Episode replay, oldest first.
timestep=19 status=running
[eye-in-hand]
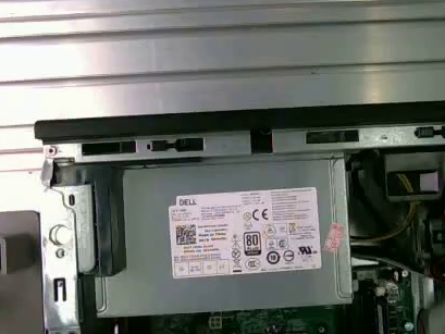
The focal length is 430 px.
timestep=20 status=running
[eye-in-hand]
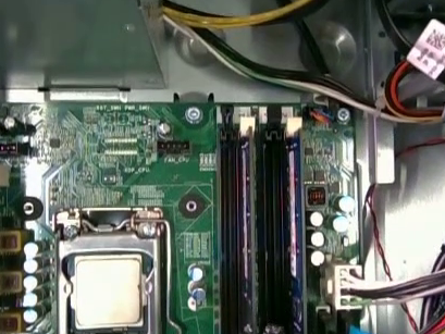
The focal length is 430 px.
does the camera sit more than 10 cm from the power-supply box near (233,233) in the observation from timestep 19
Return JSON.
{"value": true}
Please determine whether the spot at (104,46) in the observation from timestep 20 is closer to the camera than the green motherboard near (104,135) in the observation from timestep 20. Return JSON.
{"value": true}
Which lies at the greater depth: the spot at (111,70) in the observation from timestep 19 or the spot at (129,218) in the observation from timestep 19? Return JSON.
{"value": "spot at (111,70) in the observation from timestep 19"}
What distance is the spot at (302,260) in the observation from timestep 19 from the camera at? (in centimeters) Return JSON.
{"value_cm": 22.2}
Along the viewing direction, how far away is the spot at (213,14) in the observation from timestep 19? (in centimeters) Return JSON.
{"value_cm": 39.2}
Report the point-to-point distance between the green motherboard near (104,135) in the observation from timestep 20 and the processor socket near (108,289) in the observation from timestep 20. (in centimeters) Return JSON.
{"value_cm": 7.1}
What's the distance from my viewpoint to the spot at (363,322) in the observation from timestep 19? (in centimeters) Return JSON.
{"value_cm": 35.1}
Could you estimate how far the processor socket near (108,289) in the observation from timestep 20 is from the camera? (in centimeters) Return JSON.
{"value_cm": 19.3}
